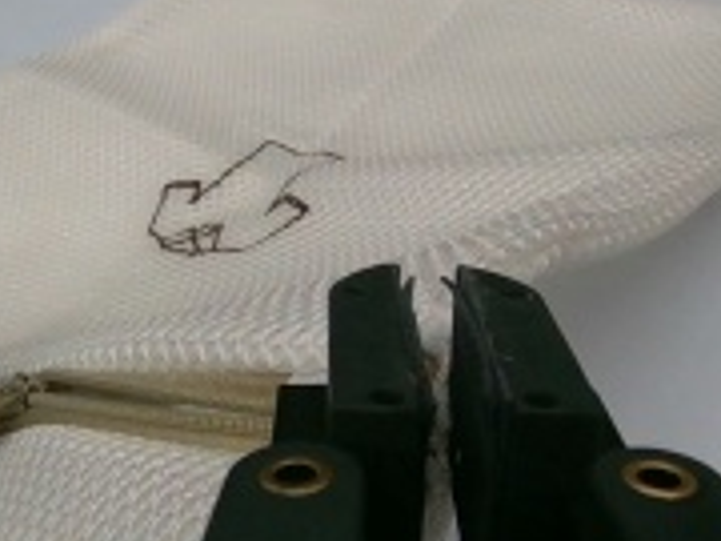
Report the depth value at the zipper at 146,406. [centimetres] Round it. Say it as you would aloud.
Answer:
Eighteen centimetres
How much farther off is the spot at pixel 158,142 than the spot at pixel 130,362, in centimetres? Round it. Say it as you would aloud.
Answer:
Fourteen centimetres
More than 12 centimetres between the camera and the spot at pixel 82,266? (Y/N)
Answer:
Y
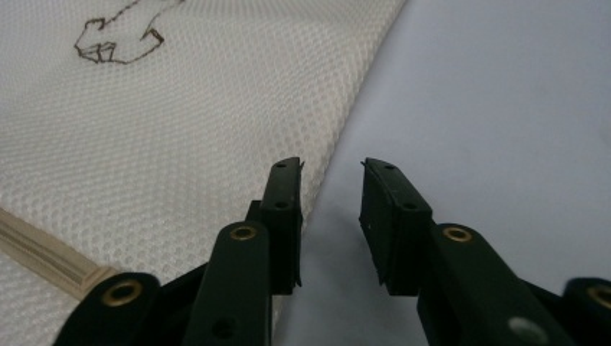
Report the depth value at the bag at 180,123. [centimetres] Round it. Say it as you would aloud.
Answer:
Fifteen centimetres
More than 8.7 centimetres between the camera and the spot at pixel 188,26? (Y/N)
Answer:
Y
